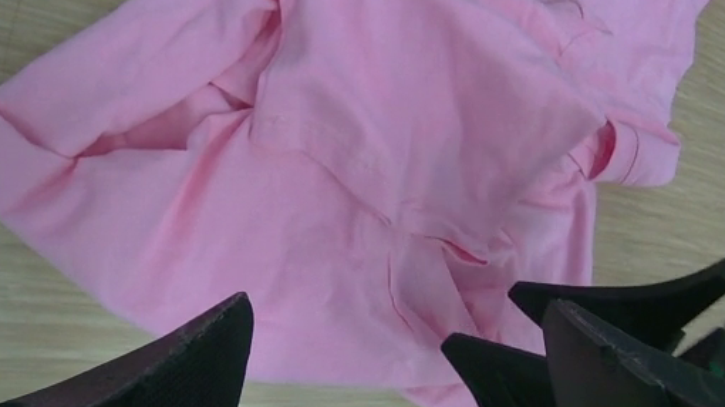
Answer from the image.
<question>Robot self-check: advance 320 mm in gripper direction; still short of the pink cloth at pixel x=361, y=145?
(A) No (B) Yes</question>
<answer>(A) No</answer>
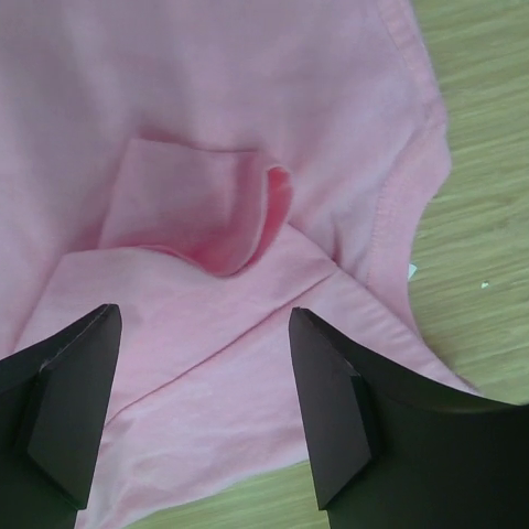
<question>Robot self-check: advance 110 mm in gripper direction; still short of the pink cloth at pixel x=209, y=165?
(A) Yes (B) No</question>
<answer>(B) No</answer>
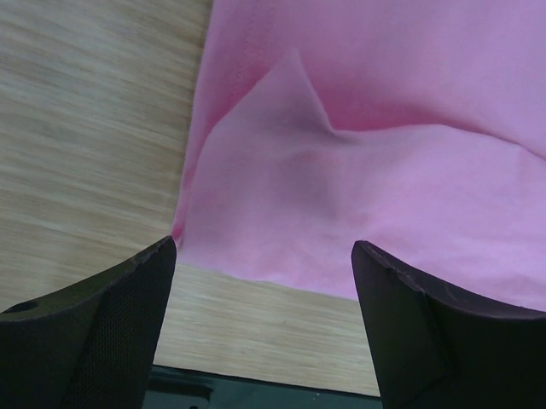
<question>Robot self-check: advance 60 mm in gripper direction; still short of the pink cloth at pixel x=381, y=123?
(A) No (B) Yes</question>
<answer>(A) No</answer>
